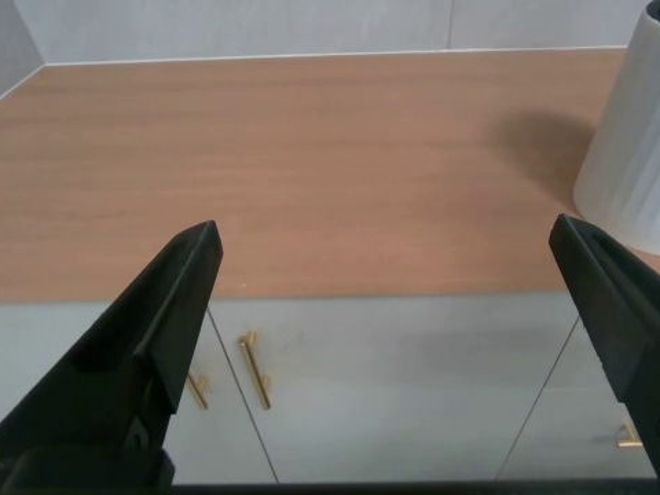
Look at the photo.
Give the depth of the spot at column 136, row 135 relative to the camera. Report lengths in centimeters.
62.9 centimeters.
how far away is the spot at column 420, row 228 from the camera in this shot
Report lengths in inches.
18.2 inches.
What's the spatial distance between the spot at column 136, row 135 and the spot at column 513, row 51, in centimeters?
68.3 centimeters.
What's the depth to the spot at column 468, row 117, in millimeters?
638 millimeters.
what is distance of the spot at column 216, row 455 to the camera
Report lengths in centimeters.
80.2 centimeters.
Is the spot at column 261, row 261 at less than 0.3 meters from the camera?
No.
